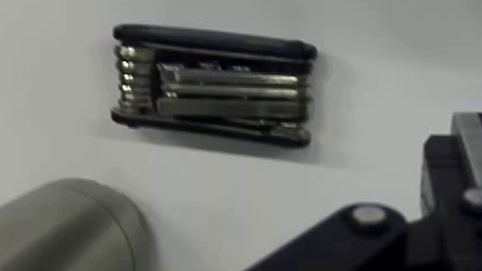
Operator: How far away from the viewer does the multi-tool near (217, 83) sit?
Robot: 31.4 cm or so.
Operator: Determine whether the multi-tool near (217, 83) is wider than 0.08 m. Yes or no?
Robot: No.
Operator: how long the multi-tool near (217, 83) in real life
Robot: Roughly 8.3 cm at its longest.
